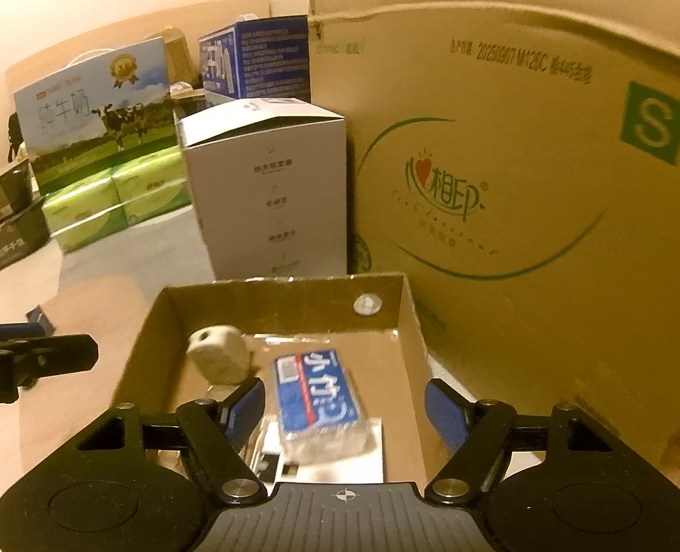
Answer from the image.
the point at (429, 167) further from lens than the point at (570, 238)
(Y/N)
Y
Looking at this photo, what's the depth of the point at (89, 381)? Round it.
Looks like 28 centimetres.
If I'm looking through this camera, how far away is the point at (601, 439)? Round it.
6 centimetres, roughly.
